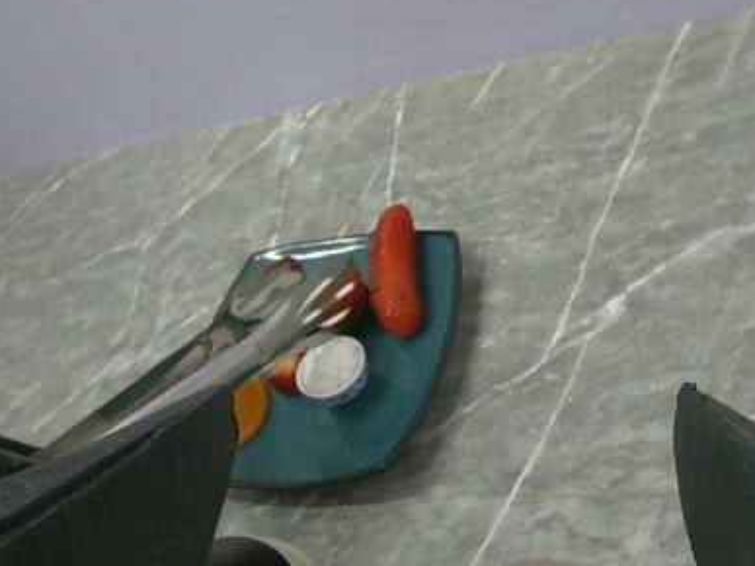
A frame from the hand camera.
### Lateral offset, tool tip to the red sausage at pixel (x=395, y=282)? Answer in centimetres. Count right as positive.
-4.5

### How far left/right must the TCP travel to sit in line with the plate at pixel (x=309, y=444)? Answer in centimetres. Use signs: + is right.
-9.2

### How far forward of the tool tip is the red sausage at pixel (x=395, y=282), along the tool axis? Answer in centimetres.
22.7

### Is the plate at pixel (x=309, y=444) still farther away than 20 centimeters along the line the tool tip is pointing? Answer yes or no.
no

